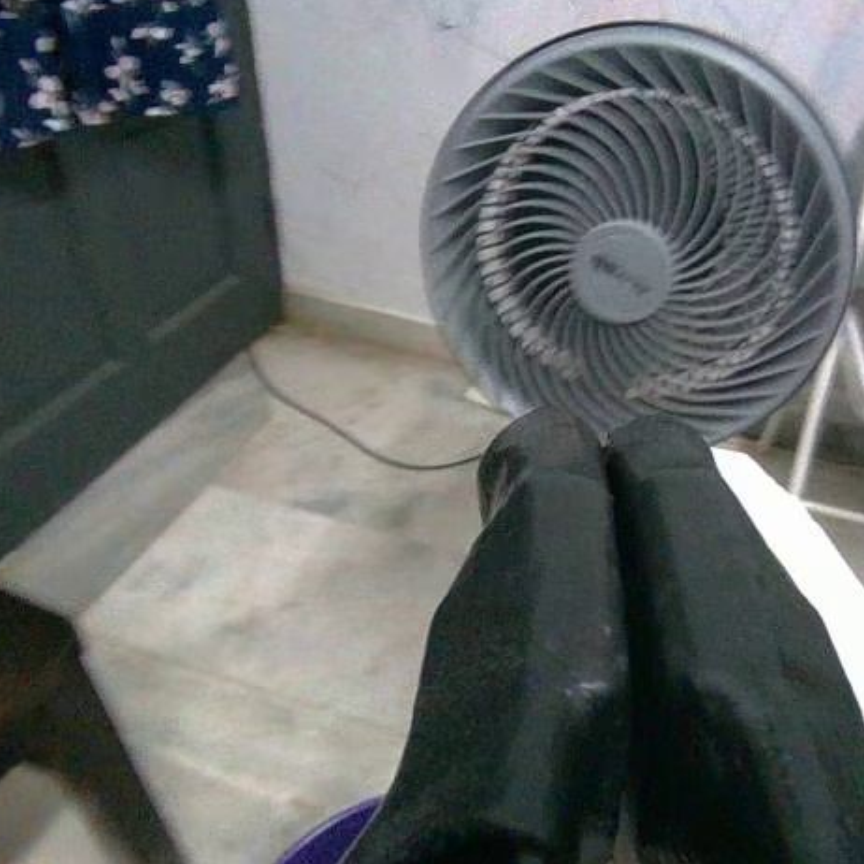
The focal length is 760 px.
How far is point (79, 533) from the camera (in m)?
1.066
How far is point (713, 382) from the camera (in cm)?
46.1
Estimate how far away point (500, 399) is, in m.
0.499
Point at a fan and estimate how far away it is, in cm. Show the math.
Position in the image: (640, 219)
Opposite edges: (422, 213), (853, 242)
Size in pixels = sqrt((853 - 422)^2 + (242 - 213)^2) = 432 px
Actual size ≈ 24.5 cm
Depth = focal length * actual size / size in pixels = 760 * 24.5 / 432 = 43.1 cm
